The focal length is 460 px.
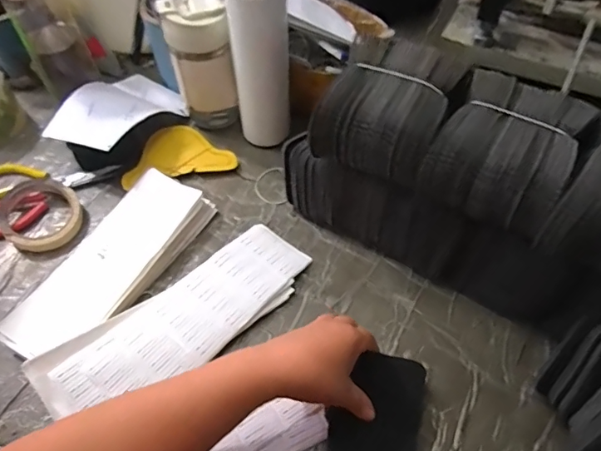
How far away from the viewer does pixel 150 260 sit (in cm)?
52.5

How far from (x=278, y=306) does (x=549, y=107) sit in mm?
319

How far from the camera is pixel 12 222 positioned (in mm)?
575

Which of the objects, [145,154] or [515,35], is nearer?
[145,154]

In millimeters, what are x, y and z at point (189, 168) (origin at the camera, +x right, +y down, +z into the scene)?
(-147, -70, 625)

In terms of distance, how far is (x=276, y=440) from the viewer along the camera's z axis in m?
0.419

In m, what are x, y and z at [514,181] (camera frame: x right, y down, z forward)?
(0.177, -0.033, 0.400)

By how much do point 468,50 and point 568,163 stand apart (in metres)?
0.339

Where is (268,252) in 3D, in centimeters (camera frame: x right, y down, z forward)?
(-3.7, 3.5, 54.1)

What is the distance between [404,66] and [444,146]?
4.05 inches

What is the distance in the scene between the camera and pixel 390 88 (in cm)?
46.1

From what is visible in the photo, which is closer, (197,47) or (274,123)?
(197,47)

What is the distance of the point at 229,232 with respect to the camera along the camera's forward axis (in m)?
0.576

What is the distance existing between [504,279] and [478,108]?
0.534ft

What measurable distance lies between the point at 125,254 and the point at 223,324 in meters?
0.147

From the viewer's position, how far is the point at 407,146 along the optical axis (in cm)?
43.4

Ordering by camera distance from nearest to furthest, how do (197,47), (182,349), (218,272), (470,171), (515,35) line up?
1. (470,171)
2. (182,349)
3. (218,272)
4. (197,47)
5. (515,35)

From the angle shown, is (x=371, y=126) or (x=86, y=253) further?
(x=86, y=253)

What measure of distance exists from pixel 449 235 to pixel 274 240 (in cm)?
20.0

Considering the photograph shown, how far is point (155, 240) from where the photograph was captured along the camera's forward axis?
1.759 ft

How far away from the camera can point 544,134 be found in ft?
1.383

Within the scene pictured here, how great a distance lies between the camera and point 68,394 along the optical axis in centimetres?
42.5

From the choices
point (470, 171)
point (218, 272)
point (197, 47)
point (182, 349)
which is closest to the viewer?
point (470, 171)
